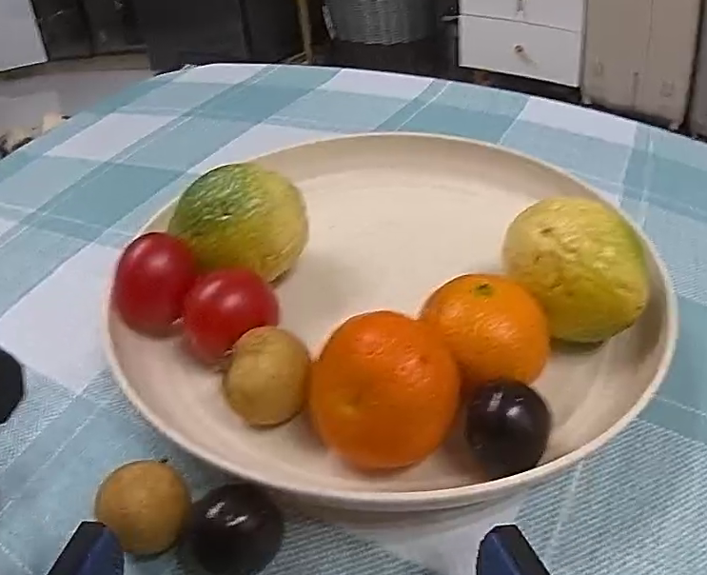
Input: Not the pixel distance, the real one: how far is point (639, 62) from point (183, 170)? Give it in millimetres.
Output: Approximately 1379 millimetres.
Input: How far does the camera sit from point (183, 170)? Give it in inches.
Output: Estimated at 13.2 inches.
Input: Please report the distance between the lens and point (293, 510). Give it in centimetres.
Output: The camera is 14.8 centimetres from point (293, 510).
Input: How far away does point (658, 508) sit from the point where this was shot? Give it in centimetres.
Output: Its depth is about 13.9 centimetres.
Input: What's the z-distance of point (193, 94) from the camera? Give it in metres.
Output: 0.449 metres from the camera.
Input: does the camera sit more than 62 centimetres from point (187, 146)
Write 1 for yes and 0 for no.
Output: 0
